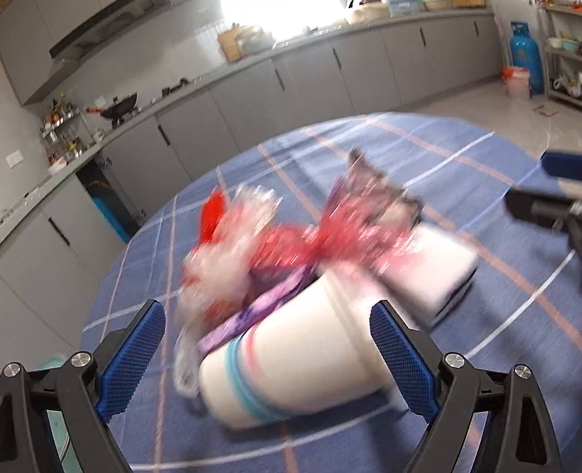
Relative to the camera, the paper cup at (293,356) sits at a depth of 12.1 centimeters.
The surface at (174,33) lies at a distance from the surface at (49,318) of about 213.9 centimeters.
The estimated depth of the surface at (49,318) from the camera is 65.9 centimeters.
